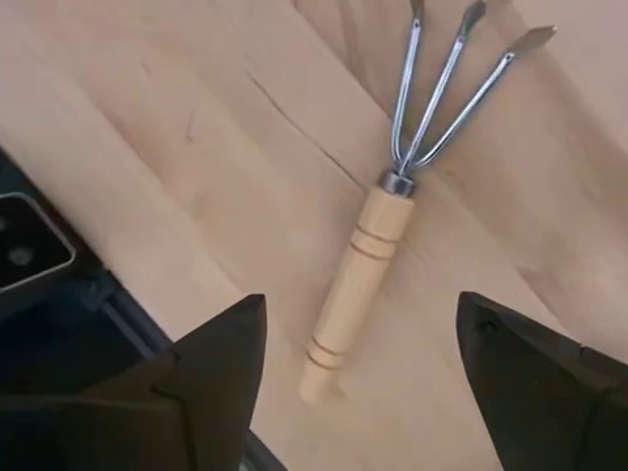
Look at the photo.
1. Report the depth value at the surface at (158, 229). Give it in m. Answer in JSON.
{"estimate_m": 0.202}
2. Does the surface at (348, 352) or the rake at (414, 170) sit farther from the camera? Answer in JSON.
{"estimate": "surface at (348, 352)"}
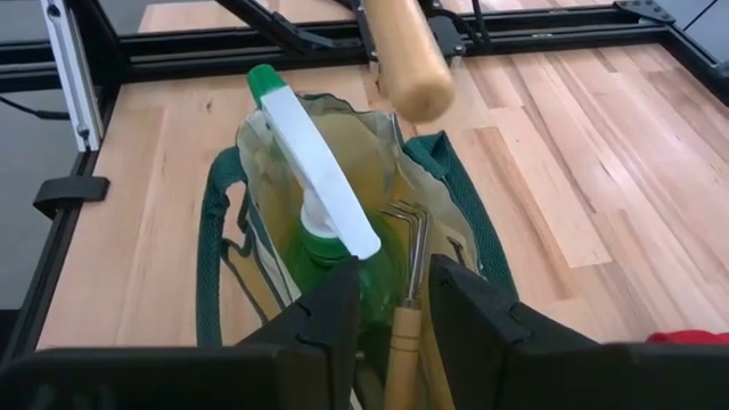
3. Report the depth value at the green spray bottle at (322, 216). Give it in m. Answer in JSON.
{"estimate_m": 0.155}
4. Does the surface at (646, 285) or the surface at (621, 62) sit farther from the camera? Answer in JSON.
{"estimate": "surface at (621, 62)"}
